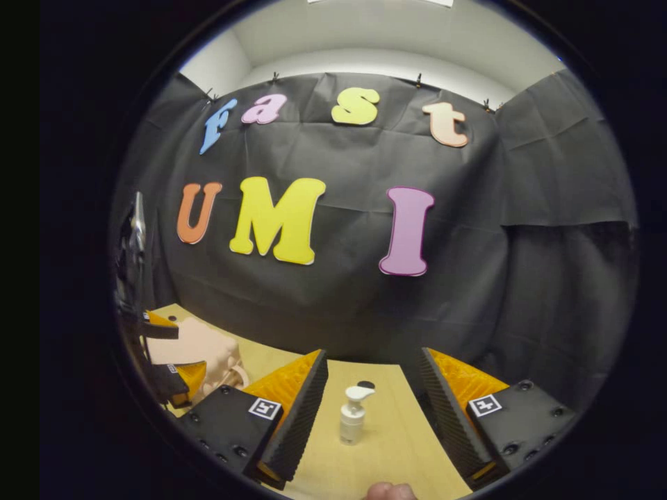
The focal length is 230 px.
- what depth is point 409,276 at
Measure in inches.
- ~29.3 in
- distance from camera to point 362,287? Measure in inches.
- ~29.3 in
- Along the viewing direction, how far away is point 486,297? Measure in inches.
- ~29.1 in
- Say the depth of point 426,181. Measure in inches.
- ~29.6 in
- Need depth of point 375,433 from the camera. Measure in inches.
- ~14.1 in
